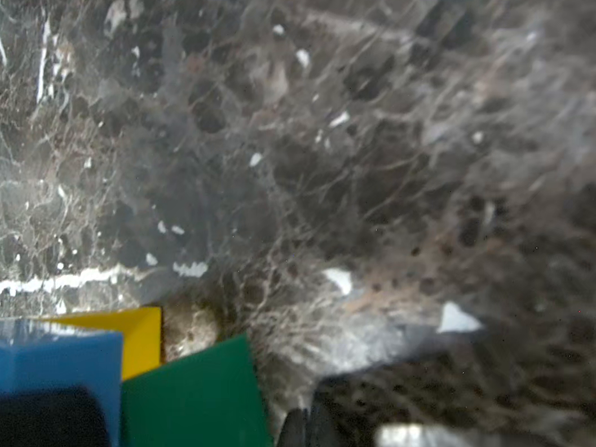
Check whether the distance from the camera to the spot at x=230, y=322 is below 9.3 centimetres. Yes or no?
No
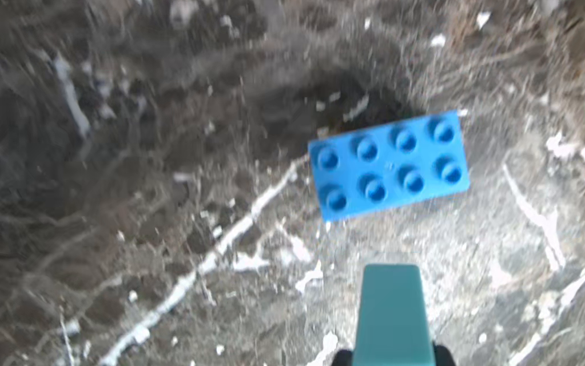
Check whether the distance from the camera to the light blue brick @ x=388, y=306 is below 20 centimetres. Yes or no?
Yes
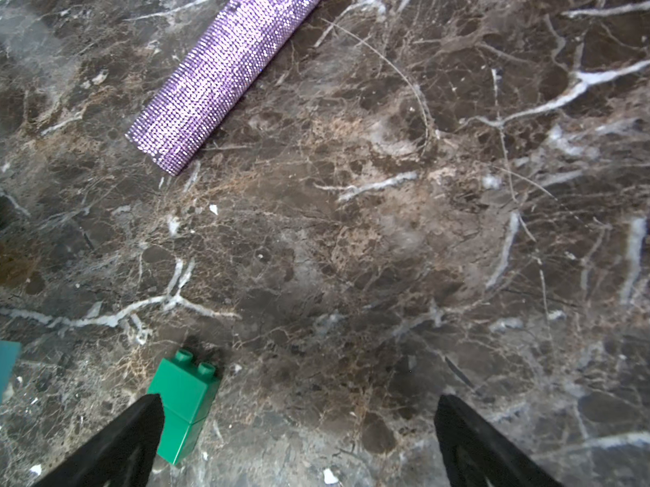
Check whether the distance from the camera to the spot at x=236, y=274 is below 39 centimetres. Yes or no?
Yes
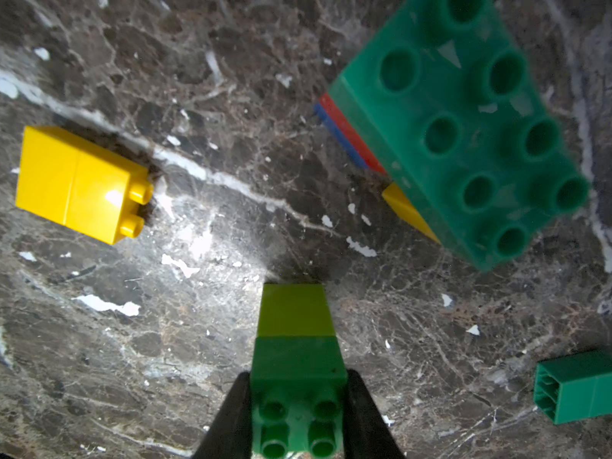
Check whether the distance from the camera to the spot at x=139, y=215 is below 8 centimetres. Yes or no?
No
